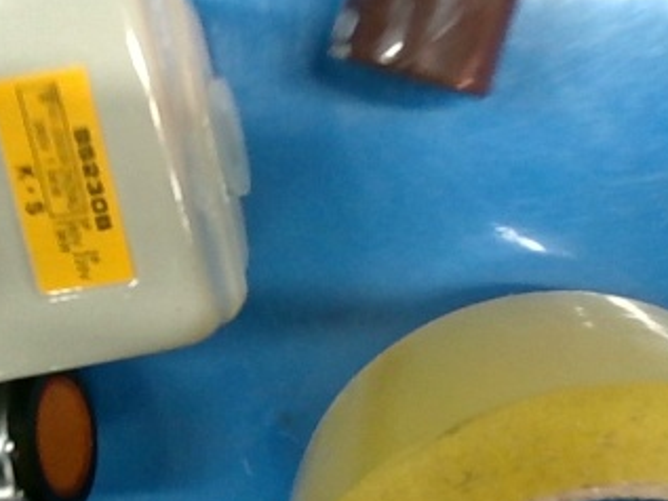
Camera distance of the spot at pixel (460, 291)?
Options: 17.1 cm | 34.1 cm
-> 17.1 cm
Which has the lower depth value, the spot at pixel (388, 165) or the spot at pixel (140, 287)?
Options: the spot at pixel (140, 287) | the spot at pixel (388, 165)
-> the spot at pixel (140, 287)
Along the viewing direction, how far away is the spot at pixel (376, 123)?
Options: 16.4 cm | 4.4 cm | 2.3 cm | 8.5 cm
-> 16.4 cm
